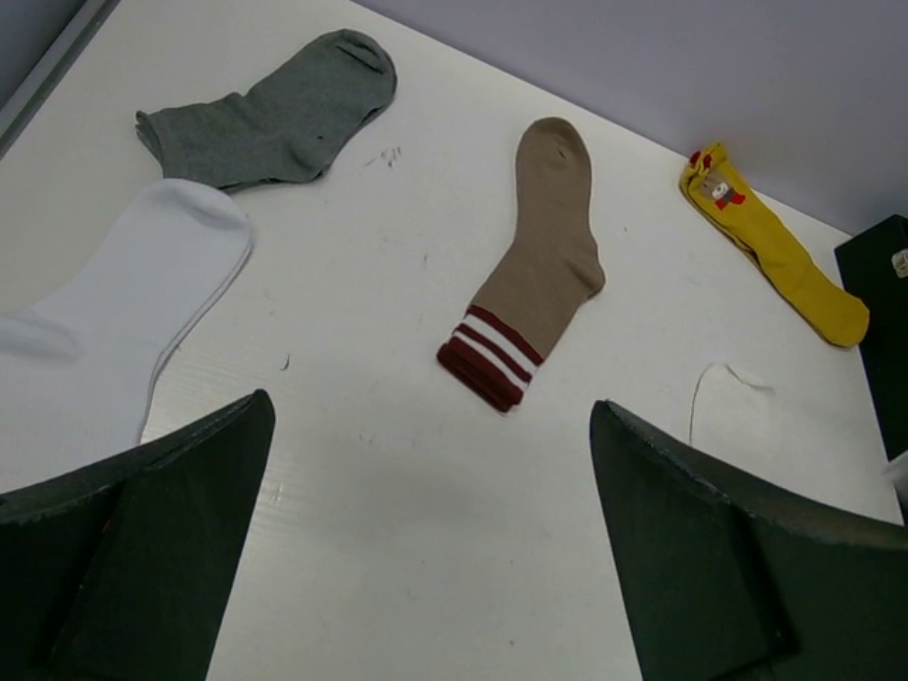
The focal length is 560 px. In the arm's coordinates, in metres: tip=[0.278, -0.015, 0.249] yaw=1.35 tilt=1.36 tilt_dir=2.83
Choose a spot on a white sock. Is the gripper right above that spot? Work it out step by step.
White sock: pixel (82, 353)
Spot straight below the gripper: (305, 527)
Offset right in the image: about -0.149 m
Offset up in the image: about 0.093 m
Image right, in the arm's axes = (cos(yaw), sin(yaw)) = (cos(1.35), sin(1.35)) = (0.219, 0.976)
Image up, in the arm's axes = (-sin(yaw), cos(yaw)) = (-0.976, 0.219)
Move = offset right * image right + offset up * image up = -0.149 * (0.219, 0.976) + 0.093 * (-0.976, 0.219) = (-0.123, -0.125) m
New position = tip + move = (0.278, -0.015) + (-0.123, -0.125) = (0.155, -0.140) m
Distance to move = sqrt((-0.123)^2 + (-0.125)^2) = 0.175 m
Lined up (within 0.02 m)? 0.175 >= 0.02, so no
